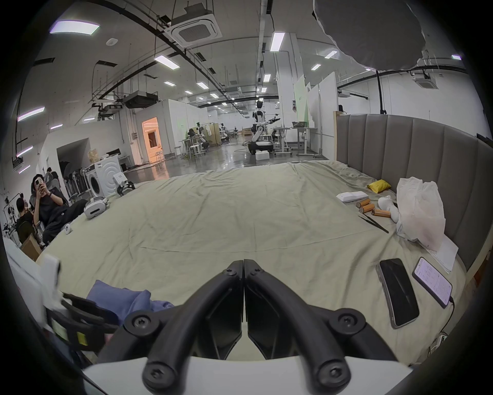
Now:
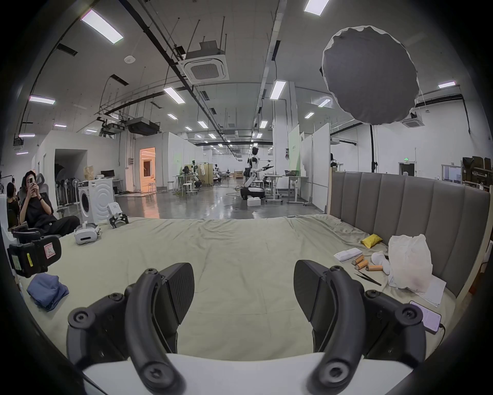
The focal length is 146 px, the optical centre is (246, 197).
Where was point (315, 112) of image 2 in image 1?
[322, 64]
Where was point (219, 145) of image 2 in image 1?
[223, 104]
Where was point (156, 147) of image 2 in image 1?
[158, 117]
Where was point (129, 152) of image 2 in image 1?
[131, 127]
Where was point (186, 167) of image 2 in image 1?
[191, 130]
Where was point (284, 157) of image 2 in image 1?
[291, 109]
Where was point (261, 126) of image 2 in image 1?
[265, 80]
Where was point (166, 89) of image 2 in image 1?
[157, 59]
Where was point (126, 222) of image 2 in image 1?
[133, 188]
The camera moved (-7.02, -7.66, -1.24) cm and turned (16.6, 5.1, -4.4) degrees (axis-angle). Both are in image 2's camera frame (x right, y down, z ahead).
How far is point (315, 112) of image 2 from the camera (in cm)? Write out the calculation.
Same point in image 1: (322, 64)
Lens distortion: too large to triangulate
Depth ≈ 627.5 cm
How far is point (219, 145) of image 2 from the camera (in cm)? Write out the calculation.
Same point in image 1: (223, 104)
Lens distortion: too large to triangulate
Depth ≈ 702.1 cm
